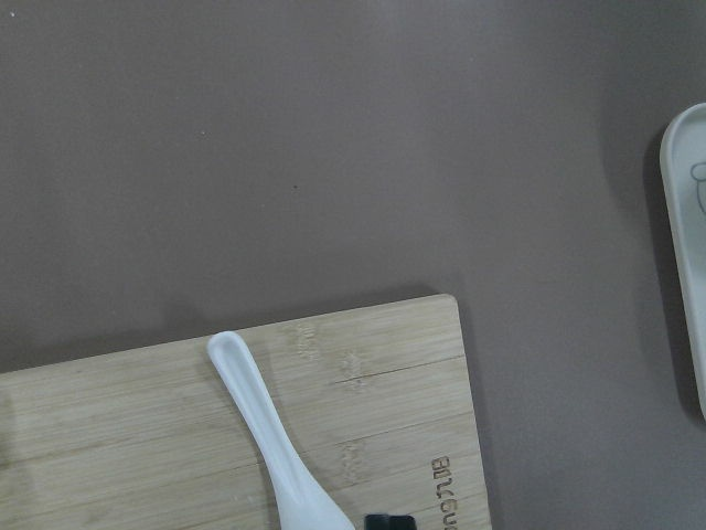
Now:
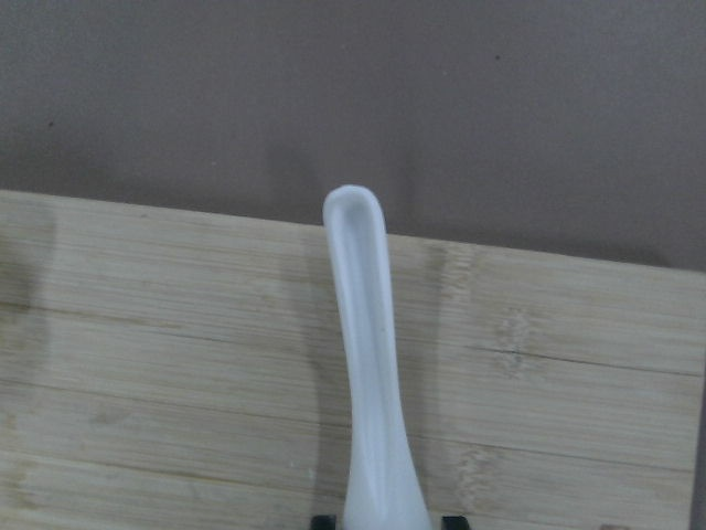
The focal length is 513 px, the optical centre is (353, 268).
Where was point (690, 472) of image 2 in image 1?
[471, 412]
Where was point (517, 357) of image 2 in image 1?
[358, 380]
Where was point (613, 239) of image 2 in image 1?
[397, 284]
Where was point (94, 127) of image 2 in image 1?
[8, 312]
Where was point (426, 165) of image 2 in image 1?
[267, 270]
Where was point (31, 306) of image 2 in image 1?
[10, 462]
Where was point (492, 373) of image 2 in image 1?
[346, 395]
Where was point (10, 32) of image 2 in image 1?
out of view
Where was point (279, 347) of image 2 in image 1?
[205, 427]
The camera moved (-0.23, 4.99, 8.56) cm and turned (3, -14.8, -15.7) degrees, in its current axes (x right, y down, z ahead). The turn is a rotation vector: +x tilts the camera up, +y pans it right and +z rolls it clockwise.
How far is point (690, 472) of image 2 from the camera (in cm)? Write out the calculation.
In image 1: (471, 412)
Lens distortion: small
Corrected for the turn = (471, 412) rotated by (-3, 14.8, 15.7) degrees = (570, 505)
Shift in x = 570 - 690 = -120 px
Pixels from centre = 570 - 353 = 217 px
Depth = (focal length * move right - pixels from centre * move ahead) / shift = (513 * (-0.23) - 217 * 8.56) / (-120) = (-117.99 - 1857.52) / (-120) = -1975.51 / (-120) = 16.5 cm
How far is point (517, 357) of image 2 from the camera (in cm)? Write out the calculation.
In image 1: (358, 380)
Lens distortion: small
Corrected for the turn = (358, 380) rotated by (-3, 14.8, 15.7) degrees = (457, 428)
Shift in y = 428 - 357 = 71 px
Pixels from centre = 428 - 268 = 160 px
Depth = (focal length * move down - pixels from centre * move ahead) / shift = (513 * 4.99 - 160 * 8.56) / 71 = (2559.87 - 1369.6) / 71 = 1190.27 / 71 = 16.8 cm
